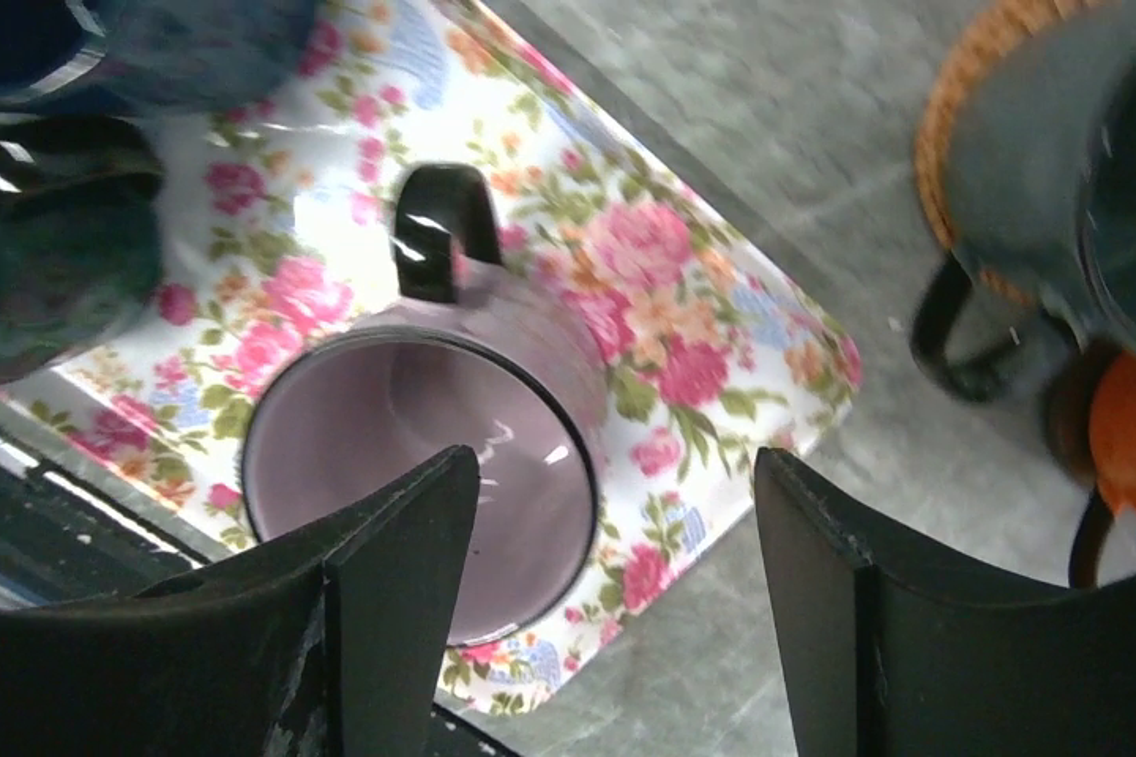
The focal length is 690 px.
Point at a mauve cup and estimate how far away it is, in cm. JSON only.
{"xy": [381, 374], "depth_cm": 21.5}
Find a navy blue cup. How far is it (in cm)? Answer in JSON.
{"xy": [153, 70], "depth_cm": 15.5}
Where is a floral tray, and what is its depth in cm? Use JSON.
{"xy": [422, 85], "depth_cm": 21.8}
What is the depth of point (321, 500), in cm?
18.8
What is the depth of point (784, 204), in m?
0.23
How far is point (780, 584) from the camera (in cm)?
12.1
